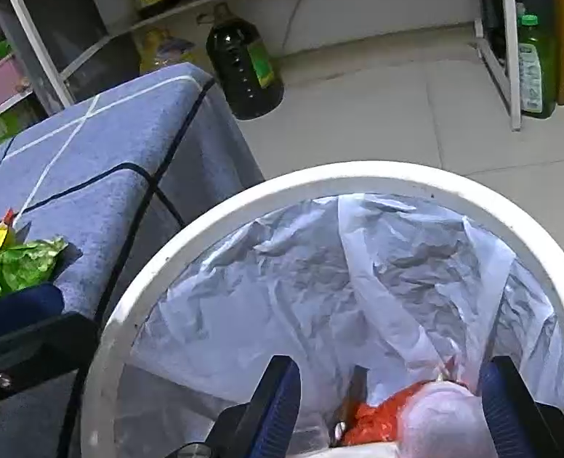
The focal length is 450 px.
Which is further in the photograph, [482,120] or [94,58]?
[94,58]

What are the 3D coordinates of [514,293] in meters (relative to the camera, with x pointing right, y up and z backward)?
(0.107, -0.030, -0.187)

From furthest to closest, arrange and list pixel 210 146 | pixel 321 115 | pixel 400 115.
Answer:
pixel 321 115 → pixel 400 115 → pixel 210 146

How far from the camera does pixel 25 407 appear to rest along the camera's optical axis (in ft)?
0.603

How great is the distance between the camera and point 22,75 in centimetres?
90.0

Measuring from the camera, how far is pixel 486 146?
2.749ft

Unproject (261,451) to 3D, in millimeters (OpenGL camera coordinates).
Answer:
(-6, -43, -81)

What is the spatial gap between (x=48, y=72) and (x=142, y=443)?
97.9 cm

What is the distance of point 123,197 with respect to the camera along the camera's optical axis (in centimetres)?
29.0

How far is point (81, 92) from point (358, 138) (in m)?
0.713

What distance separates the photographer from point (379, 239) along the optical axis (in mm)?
252

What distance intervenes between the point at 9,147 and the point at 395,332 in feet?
1.767

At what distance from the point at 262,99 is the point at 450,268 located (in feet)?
3.512

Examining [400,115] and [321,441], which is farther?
[400,115]

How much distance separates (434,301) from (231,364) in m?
0.133

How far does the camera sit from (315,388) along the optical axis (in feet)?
1.006

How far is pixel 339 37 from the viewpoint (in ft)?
3.951

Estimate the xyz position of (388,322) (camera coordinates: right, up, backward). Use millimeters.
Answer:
(69, -61, -283)

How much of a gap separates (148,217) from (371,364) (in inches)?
7.73

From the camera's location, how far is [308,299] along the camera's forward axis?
0.294 m

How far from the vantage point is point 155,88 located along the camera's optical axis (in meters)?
0.426

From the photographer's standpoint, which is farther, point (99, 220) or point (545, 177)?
point (545, 177)

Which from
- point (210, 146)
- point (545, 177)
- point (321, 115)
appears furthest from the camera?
point (321, 115)
